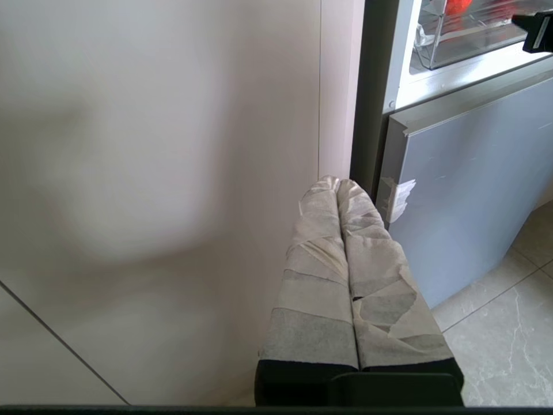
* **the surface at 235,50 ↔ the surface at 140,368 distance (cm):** 55.6
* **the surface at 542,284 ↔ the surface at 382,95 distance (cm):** 108.0
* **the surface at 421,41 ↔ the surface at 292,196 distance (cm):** 29.7
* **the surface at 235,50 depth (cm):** 40.7
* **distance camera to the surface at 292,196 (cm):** 60.1
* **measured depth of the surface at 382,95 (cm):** 54.5
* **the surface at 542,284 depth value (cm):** 119.8
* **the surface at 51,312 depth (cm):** 48.9
